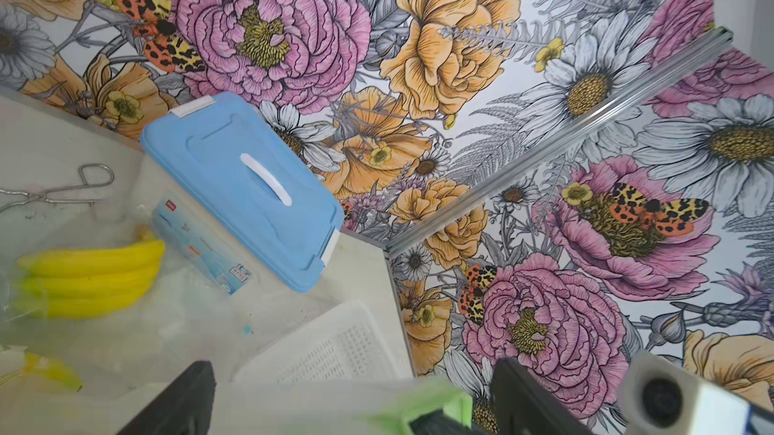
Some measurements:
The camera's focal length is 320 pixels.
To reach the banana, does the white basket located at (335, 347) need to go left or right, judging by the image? left
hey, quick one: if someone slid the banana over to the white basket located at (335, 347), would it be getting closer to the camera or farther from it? farther
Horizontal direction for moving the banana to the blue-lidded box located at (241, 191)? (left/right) right
